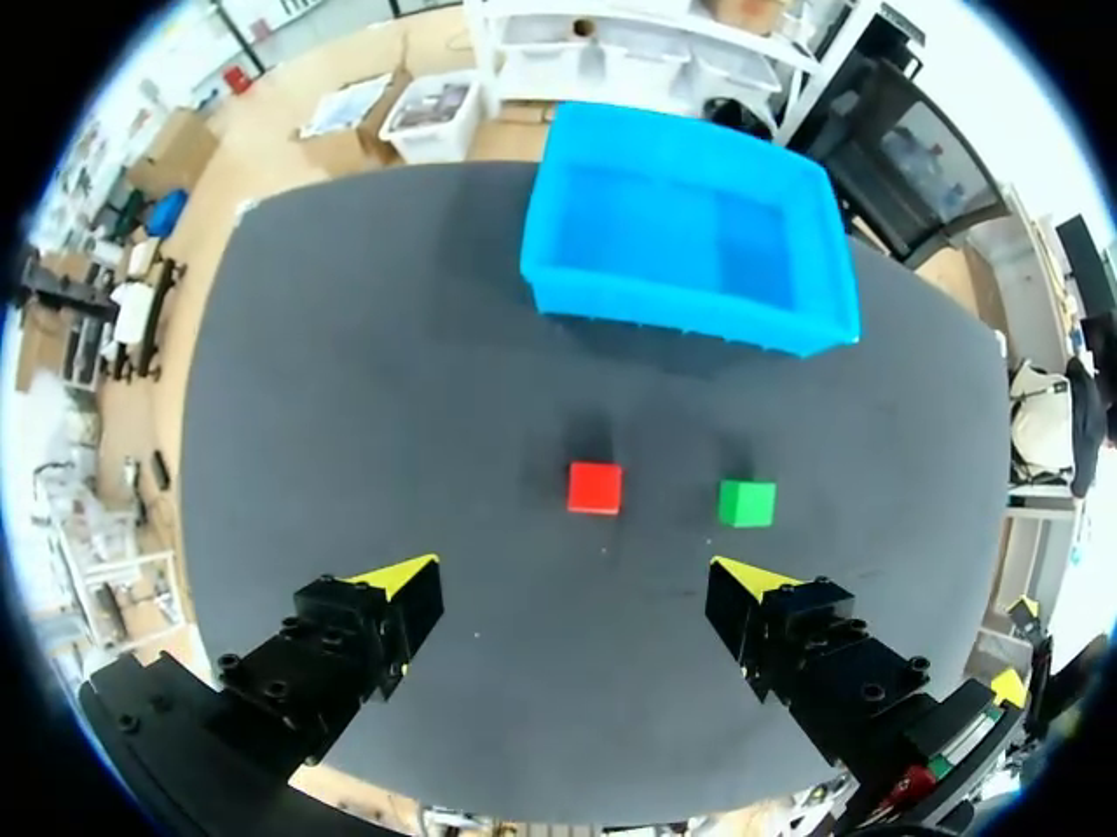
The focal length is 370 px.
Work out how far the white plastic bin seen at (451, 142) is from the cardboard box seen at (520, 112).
312 mm

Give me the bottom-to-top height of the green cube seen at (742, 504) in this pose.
28 mm

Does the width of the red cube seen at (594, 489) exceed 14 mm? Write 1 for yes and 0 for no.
1

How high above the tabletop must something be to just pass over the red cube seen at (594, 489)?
28 mm

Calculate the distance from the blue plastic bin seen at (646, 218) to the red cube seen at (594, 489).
218 mm

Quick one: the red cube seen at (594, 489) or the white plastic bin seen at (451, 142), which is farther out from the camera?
the white plastic bin

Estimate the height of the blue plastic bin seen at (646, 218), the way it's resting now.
69 mm

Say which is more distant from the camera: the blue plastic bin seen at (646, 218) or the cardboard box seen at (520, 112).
the cardboard box

